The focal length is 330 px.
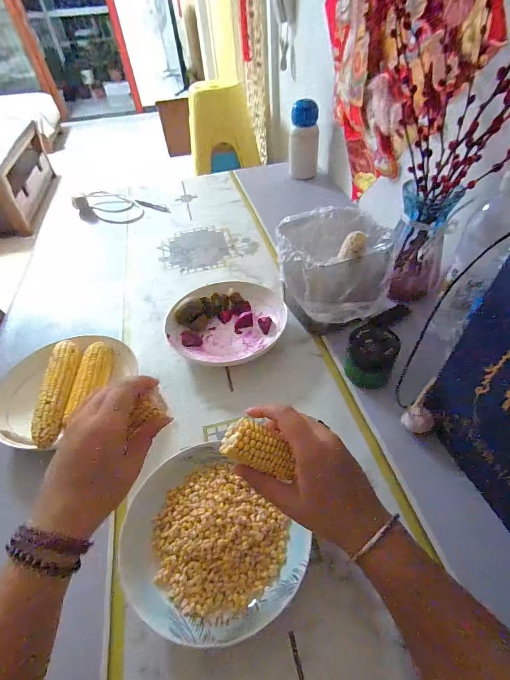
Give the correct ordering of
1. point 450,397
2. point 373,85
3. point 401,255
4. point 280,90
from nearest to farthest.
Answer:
point 450,397, point 401,255, point 373,85, point 280,90

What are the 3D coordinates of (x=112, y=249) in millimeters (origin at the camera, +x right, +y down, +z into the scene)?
(-341, -209, 848)

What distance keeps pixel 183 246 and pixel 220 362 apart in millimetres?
413

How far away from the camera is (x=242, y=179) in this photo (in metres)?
1.111

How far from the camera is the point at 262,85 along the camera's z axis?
156.8 cm

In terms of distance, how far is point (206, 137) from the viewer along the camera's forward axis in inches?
57.71

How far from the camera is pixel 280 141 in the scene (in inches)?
57.87

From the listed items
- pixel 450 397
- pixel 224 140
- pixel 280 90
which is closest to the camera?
pixel 450 397

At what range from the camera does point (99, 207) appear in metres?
1.026

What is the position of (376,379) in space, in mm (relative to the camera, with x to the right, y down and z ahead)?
(179, 60, 476)

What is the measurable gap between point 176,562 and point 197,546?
2.7 centimetres

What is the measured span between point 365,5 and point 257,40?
971mm

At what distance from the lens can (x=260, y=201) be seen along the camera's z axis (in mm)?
1063

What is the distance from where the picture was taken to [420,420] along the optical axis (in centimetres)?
40.8

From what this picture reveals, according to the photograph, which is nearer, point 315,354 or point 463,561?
point 463,561

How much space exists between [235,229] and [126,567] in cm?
76.5

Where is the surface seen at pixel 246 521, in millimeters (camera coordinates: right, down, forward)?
(-9, 197, 337)

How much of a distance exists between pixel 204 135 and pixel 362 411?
1.392 meters

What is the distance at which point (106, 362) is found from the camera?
0.524 metres

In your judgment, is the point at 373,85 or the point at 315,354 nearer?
the point at 315,354

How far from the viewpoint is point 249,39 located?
1558mm

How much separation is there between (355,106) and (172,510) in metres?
0.874

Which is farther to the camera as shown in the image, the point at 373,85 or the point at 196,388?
the point at 373,85
